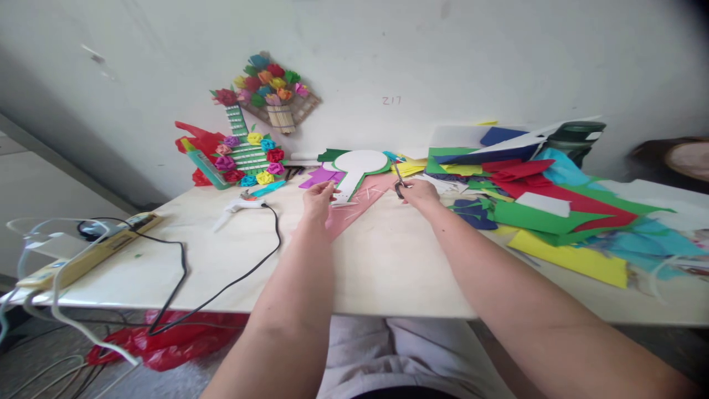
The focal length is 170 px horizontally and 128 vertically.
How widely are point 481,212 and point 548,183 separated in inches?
7.00

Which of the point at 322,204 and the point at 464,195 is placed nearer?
the point at 322,204

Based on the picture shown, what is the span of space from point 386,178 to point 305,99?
0.47 m

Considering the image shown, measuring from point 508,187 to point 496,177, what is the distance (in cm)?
3.9

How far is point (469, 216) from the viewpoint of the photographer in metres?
0.36

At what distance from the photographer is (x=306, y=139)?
719 mm

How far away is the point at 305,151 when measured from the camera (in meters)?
0.75

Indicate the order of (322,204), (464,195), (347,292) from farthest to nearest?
(464,195), (322,204), (347,292)

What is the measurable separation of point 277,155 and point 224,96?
288 millimetres

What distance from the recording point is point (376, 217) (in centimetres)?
39.1

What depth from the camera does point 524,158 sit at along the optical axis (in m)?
0.45

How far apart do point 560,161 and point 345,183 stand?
0.52m

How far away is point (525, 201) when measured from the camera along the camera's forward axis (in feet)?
1.20

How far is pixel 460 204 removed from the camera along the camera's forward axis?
0.41 metres

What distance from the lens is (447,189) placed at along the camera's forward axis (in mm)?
464

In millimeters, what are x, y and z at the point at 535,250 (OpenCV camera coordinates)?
(304, 113, 281)

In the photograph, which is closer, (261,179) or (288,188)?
(288,188)

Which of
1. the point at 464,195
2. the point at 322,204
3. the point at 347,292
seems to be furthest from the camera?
the point at 464,195

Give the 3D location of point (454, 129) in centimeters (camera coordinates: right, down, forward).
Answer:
(40.1, -34.2, 65.5)

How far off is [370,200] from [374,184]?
8.8 cm

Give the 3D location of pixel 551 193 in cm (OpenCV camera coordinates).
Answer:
(42.7, -1.3, 36.4)

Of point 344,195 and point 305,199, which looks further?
point 344,195

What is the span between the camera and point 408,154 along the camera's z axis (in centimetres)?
71.7
